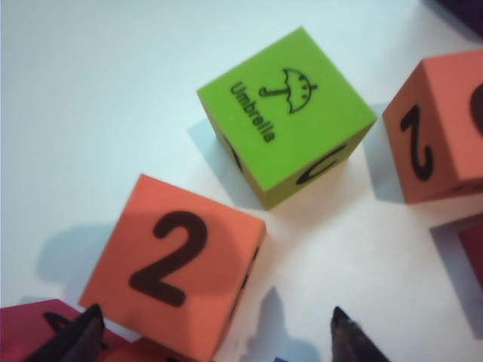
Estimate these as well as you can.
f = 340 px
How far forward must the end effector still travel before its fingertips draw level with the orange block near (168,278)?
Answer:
0.8 inches.
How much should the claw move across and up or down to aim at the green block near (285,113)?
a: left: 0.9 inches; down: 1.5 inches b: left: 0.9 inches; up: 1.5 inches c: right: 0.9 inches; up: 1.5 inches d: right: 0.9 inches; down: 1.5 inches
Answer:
c
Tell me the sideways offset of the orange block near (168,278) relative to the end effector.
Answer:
Left: 0.7 inches.
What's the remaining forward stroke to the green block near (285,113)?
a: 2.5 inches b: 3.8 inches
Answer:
a
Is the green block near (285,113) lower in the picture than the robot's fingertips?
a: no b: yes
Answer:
a
